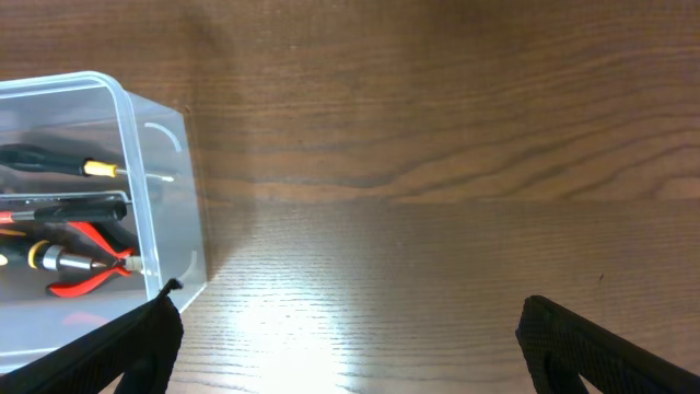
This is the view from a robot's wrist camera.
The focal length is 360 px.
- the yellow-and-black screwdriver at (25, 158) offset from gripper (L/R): left: 0.282 m
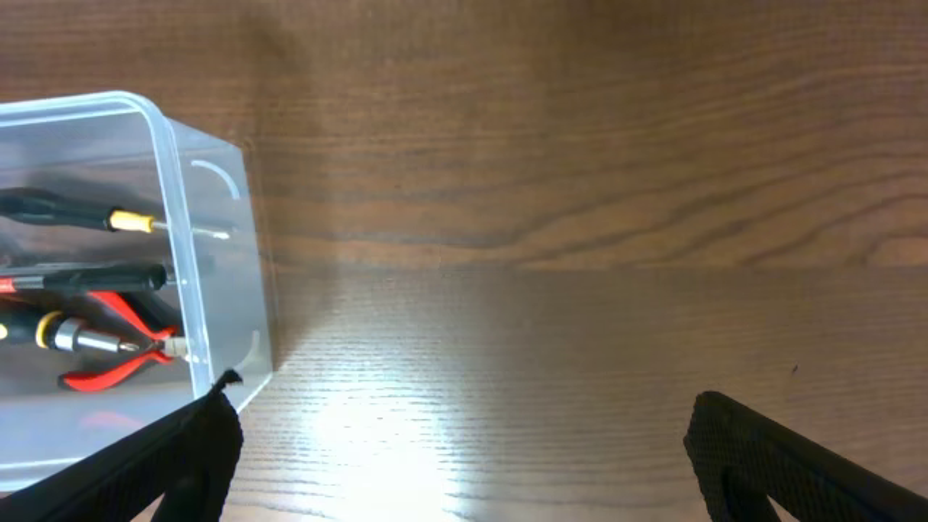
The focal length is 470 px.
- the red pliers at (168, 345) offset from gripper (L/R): left: 0.197 m
